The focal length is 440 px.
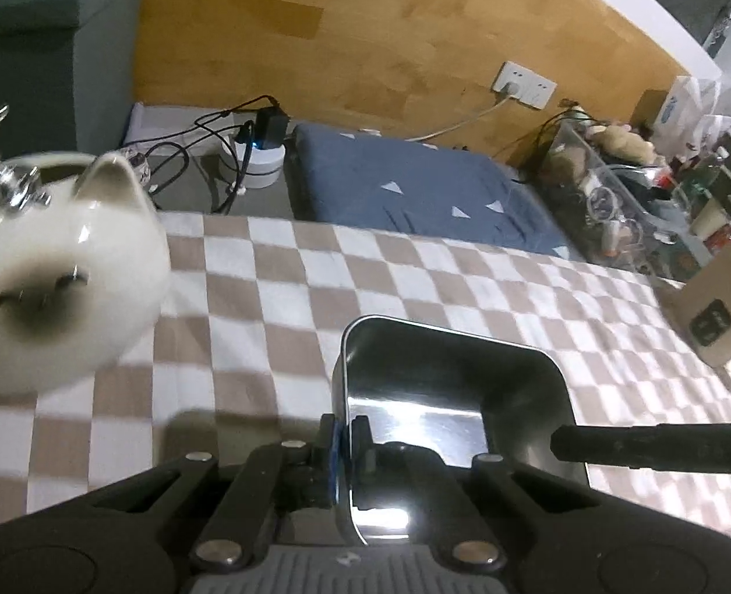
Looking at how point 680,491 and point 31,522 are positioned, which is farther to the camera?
point 680,491

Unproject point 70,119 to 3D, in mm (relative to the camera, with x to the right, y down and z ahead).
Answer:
(-366, -232, 424)

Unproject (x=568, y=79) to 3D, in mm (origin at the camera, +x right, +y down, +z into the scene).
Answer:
(529, -572, 944)

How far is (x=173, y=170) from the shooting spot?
26.88 inches

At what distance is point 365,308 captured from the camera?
341mm

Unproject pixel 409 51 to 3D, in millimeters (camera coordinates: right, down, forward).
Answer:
(100, -536, 839)

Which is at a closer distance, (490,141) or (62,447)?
(62,447)

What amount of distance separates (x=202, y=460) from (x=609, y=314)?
0.504 metres

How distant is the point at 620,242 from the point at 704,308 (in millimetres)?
456

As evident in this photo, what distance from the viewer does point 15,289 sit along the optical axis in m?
0.159

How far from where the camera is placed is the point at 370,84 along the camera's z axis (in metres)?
0.887

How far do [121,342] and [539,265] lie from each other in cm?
42.7

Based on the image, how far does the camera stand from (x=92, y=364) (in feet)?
0.722

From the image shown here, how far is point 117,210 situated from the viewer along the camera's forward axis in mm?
200

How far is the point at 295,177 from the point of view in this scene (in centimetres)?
76.7

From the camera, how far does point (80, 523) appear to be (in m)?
0.056

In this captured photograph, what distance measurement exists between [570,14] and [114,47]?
0.964m

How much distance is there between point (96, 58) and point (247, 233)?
1.307 ft

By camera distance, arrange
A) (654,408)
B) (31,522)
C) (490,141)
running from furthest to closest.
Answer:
(490,141)
(654,408)
(31,522)

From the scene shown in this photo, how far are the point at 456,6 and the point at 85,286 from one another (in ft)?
2.990

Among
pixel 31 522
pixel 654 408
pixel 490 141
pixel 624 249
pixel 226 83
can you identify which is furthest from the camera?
pixel 490 141

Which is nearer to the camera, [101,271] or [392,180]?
[101,271]

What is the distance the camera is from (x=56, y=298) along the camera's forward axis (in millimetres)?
175
